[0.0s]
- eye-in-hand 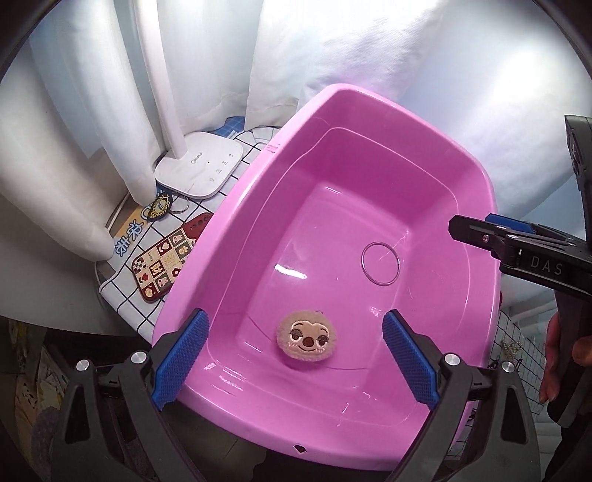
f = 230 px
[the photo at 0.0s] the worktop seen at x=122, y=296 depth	27.1cm
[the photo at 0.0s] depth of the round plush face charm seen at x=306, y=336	26.1cm
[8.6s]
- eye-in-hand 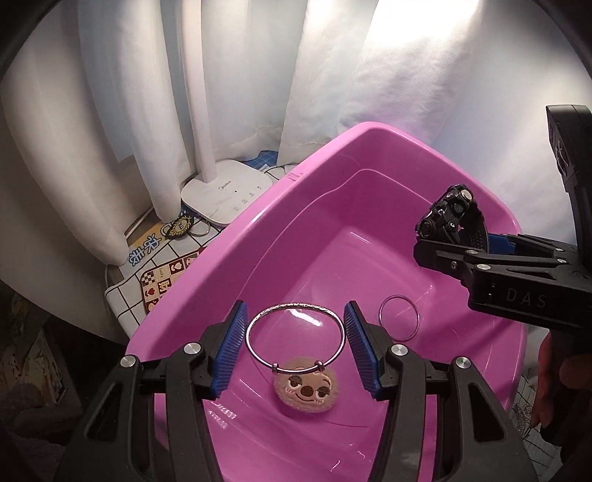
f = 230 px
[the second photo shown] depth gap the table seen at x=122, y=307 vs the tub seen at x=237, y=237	12.6cm
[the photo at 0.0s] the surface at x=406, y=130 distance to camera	24.6cm
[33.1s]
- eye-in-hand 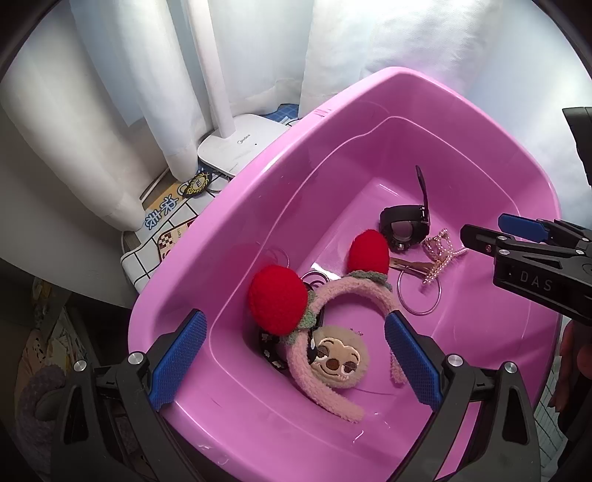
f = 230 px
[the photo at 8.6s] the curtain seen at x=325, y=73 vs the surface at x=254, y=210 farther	the curtain seen at x=325, y=73
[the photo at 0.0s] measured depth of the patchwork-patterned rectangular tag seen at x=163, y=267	30.2cm
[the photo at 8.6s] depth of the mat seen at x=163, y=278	30.2cm
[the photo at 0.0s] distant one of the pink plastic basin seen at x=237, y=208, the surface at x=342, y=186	the surface at x=342, y=186
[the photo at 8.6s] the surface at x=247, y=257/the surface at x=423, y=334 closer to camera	the surface at x=247, y=257
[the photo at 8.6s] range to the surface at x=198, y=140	31.2cm
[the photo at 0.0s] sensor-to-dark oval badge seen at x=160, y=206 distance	33.5cm
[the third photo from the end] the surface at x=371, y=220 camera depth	38.1cm
